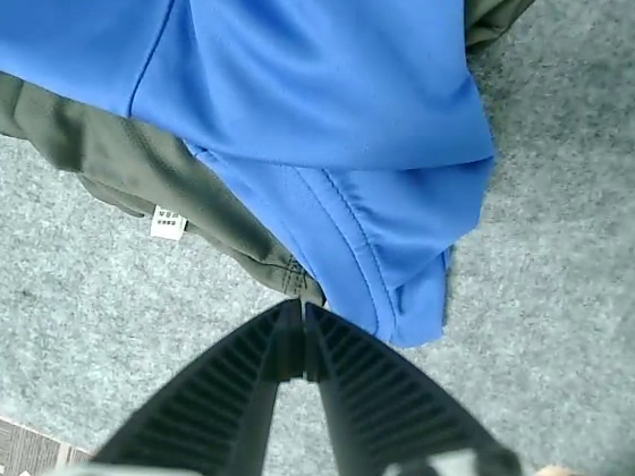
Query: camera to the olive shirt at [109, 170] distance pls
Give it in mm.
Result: Maybe 219 mm.
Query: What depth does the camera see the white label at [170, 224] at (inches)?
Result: It's roughly 9.0 in from the lens.
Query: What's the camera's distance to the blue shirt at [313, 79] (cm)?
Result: 15.0 cm, roughly.
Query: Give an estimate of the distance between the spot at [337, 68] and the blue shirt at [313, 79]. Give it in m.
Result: roughly 0.008 m
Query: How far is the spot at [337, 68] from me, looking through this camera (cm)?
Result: I'd estimate 14.6 cm.
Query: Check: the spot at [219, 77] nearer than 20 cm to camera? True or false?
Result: true
